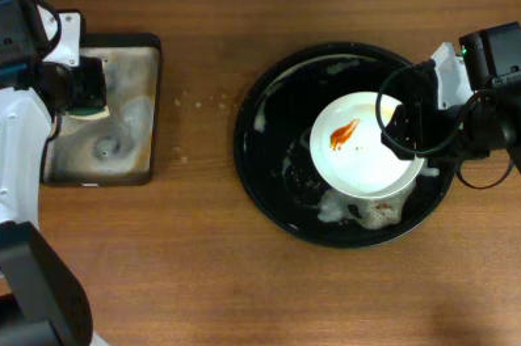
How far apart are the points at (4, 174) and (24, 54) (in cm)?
19.9
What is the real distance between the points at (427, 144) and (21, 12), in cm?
47.0
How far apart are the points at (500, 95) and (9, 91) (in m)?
0.47
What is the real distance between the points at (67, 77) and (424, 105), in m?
0.42
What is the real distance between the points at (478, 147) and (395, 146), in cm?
11.2
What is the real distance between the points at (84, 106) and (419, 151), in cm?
43.0
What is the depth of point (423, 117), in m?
0.68
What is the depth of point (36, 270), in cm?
44.5
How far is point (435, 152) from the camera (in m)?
0.68
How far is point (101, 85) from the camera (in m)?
0.77
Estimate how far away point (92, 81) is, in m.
0.77
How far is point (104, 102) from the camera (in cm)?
77.5
